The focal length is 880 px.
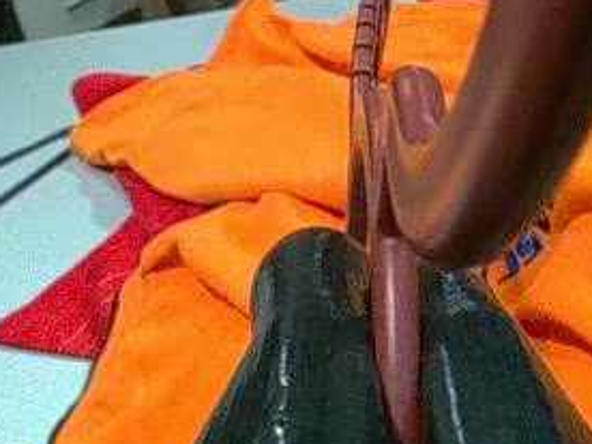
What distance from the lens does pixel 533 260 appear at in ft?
0.92

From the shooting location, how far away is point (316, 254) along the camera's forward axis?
8.4 centimetres

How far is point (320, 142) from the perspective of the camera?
43.1 centimetres

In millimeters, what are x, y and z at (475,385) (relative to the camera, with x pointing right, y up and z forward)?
(13, -12, 66)

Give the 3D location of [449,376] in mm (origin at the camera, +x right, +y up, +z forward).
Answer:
(12, -12, 67)

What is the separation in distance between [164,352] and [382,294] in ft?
0.86

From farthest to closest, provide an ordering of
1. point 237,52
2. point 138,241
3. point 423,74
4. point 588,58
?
point 237,52 → point 138,241 → point 423,74 → point 588,58

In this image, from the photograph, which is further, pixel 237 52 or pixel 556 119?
pixel 237 52

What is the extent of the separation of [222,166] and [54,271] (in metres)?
0.12

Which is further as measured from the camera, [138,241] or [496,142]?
[138,241]

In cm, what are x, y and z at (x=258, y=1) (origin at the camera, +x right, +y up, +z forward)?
(-3.0, 17.4, 67.9)

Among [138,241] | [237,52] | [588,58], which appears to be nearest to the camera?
[588,58]

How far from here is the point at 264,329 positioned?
76 mm

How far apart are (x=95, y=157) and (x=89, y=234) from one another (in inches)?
3.98

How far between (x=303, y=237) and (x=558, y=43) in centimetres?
4.4

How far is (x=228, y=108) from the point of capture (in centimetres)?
54.4

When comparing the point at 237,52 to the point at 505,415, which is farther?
the point at 237,52

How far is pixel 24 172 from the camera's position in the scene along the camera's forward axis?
0.66 meters

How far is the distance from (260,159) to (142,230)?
96mm

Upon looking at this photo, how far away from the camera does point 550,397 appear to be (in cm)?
6.6

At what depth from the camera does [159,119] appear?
0.58m

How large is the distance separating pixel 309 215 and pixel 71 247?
22.0cm

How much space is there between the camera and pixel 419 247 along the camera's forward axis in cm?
6.0
